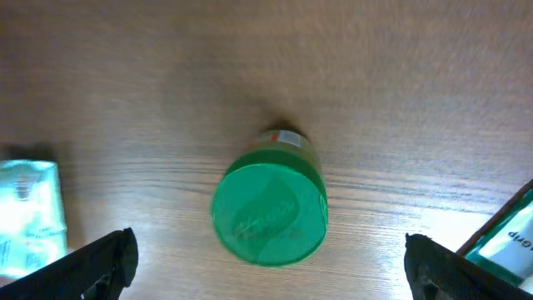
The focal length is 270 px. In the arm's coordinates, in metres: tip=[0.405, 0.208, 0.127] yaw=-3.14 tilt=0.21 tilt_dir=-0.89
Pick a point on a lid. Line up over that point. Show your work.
Lid: pixel (267, 211)
Going straight down, the gripper lands at: (276, 190)
Gap right in the image ≈ -0.005 m
Gap up in the image ≈ -0.012 m
Image right, in the arm's axes = (cos(yaw), sin(yaw)) = (cos(-3.14), sin(-3.14)) = (-1.000, -0.002)
Image up, in the arm's axes = (-sin(yaw), cos(yaw)) = (0.002, -1.000)
Move = gap right * image right + gap up * image up = -0.005 * (-1.000, -0.002) + (-0.012) * (0.002, -1.000) = (0.005, 0.012) m
Goal = tip + move = (0.405, 0.208) + (0.005, 0.012) = (0.410, 0.220) m
Length of the move = sqrt(0.005^2 + 0.012^2) = 0.013 m
Lined up before the move (within 0.02 m)? 0.013 < 0.02, so yes
